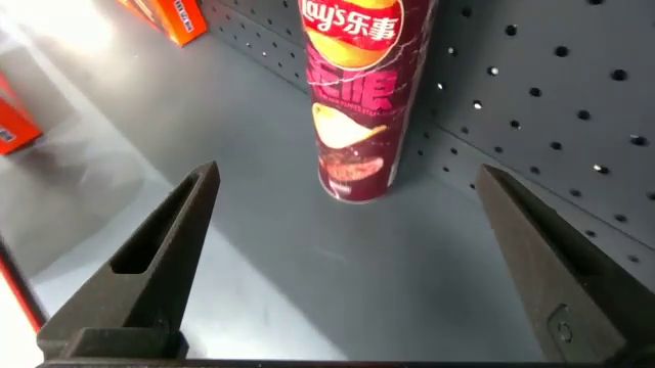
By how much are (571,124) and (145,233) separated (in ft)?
0.656

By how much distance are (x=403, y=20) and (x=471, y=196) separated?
17.3 cm

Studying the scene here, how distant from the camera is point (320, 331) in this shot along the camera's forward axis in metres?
0.238

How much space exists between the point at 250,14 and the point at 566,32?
271 millimetres

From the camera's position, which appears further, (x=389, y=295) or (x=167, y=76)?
(x=167, y=76)

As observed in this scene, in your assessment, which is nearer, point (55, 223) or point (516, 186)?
point (516, 186)

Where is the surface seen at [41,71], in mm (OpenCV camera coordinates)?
(-339, -135, 394)

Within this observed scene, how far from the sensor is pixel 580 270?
8.0cm

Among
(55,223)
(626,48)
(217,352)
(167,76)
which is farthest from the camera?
(167,76)

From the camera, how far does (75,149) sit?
0.329 m

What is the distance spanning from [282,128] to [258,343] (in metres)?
0.190

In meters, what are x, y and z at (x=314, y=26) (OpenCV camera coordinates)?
(-0.006, -0.074, 0.156)

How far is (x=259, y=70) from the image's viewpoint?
36.8cm

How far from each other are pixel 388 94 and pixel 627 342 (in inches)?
5.45

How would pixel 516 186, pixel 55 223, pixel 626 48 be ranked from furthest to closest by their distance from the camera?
pixel 55 223, pixel 626 48, pixel 516 186

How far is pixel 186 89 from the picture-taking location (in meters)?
0.361

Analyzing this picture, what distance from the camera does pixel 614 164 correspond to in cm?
17.1

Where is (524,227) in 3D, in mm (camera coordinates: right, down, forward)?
(55, 12, 92)

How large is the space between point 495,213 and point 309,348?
177 mm

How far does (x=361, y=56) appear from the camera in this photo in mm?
157

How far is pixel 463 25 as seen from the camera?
6.96 inches

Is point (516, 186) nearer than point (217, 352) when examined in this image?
Yes

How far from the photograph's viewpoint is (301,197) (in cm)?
28.8
